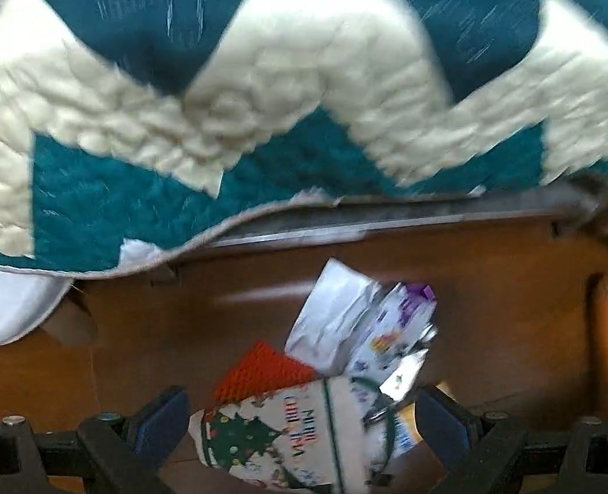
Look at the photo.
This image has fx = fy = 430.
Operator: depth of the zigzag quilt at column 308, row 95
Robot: Close to 19.8 centimetres.
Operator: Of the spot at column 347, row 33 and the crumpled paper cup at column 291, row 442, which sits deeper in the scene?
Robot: That would be the crumpled paper cup at column 291, row 442.
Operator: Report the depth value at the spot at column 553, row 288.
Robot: 55.2 centimetres from the camera.
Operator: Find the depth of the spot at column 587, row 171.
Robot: It's roughly 32.2 centimetres from the lens.
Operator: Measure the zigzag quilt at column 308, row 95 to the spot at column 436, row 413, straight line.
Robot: 15.0 centimetres
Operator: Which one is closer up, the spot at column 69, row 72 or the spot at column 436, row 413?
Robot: The spot at column 436, row 413 is closer to the camera.
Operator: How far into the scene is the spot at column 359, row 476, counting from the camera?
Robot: Estimated at 38.4 centimetres.
